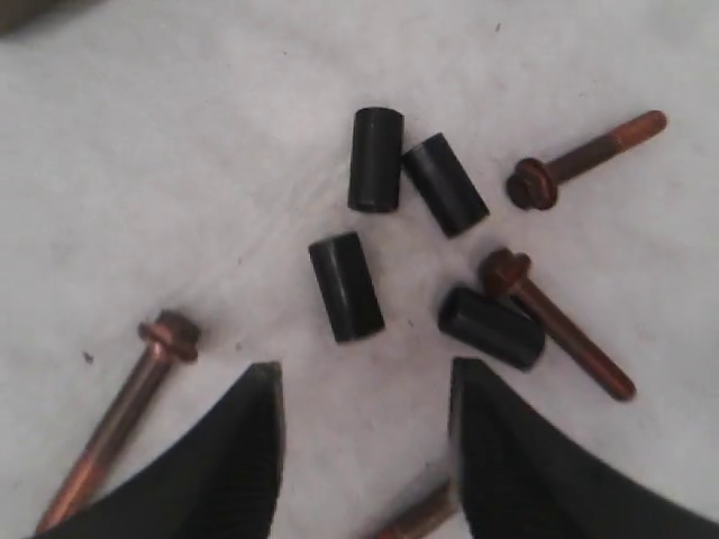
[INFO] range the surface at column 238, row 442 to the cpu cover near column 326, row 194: Cpu cover not found
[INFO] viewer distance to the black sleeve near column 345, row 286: 7.0 inches
